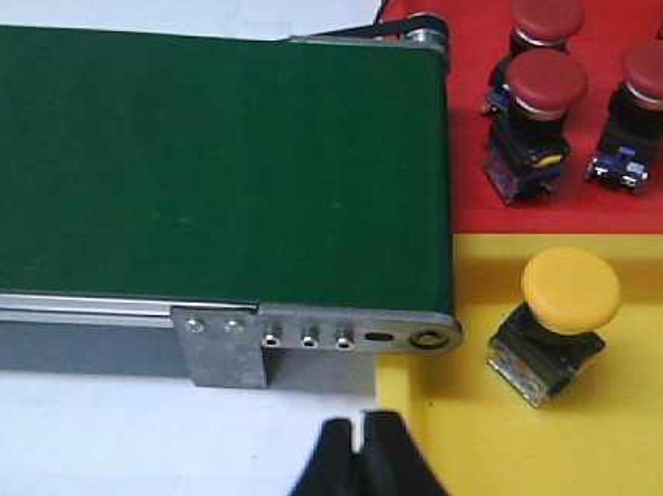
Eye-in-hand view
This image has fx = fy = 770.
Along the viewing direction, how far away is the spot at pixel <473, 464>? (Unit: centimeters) About 32.9 cm
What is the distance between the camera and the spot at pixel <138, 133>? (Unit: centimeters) About 34.4 cm
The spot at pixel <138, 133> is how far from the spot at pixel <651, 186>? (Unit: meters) About 0.271 m
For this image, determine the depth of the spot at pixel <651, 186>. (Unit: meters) About 0.418 m
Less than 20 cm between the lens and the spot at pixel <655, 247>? No
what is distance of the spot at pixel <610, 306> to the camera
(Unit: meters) About 0.286 m
